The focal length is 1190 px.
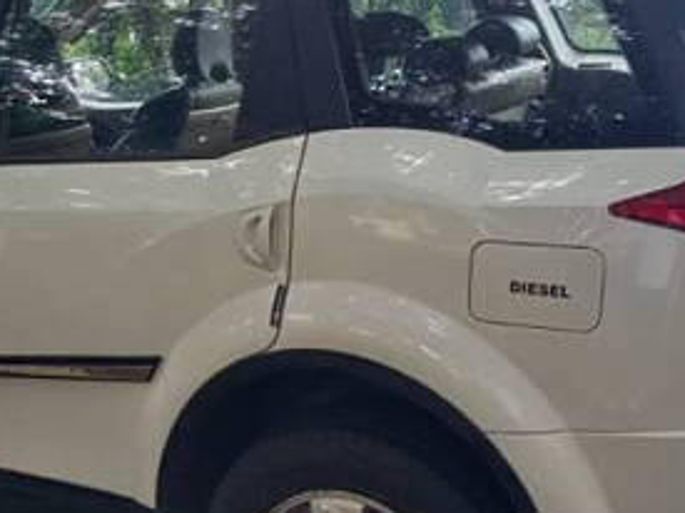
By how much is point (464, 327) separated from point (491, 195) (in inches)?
10.4

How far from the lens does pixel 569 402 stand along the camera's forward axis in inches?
92.5

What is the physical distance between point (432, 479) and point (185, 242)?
2.41 feet

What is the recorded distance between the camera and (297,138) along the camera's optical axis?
8.44 feet

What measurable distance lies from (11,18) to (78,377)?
3.05 feet

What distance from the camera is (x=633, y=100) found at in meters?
2.36

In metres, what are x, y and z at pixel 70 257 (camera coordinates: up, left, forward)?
(0.00, 0.64, 2.75)

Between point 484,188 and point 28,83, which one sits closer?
point 484,188

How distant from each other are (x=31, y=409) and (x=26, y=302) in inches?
11.7

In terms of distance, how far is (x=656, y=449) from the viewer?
7.64 ft

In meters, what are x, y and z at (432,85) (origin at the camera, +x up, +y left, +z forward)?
(0.36, -0.18, 2.54)

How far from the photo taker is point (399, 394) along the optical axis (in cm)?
247

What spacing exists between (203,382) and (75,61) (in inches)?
36.4

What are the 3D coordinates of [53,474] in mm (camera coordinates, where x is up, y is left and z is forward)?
(-558, 738, 2981)

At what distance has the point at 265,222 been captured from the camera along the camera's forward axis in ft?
8.40

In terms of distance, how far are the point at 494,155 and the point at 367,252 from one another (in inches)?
12.5

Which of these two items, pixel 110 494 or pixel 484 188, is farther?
pixel 110 494

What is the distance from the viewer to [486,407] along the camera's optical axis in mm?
2387

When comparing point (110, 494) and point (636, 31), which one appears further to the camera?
point (110, 494)

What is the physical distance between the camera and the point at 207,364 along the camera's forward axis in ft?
8.65

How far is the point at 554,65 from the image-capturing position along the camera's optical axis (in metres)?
2.46
